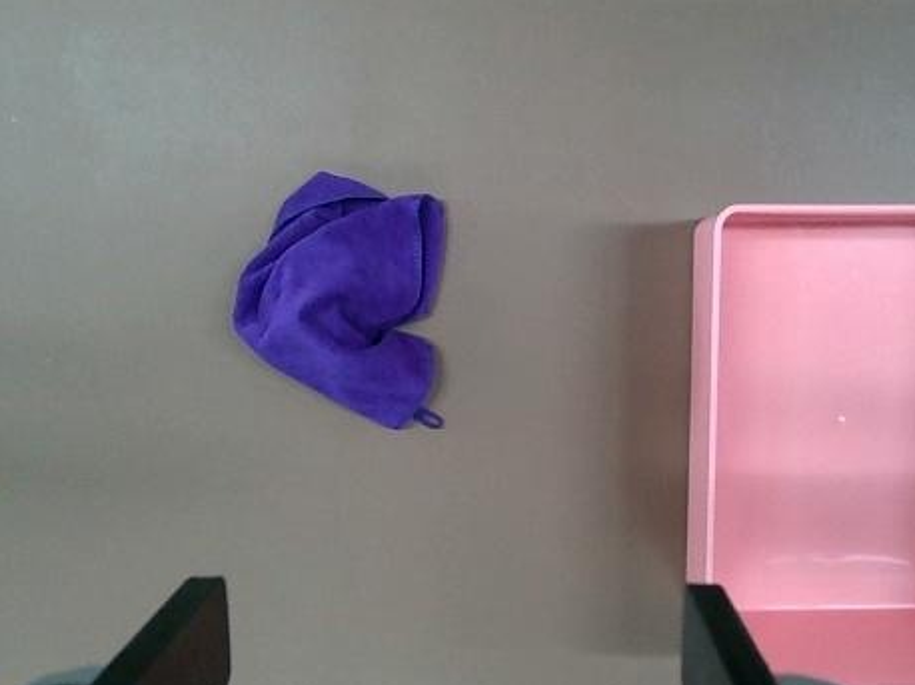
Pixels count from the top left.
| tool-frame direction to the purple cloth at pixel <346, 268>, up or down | up |
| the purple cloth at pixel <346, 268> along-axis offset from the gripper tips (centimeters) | 36.8 |
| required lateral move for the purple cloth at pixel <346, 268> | left |
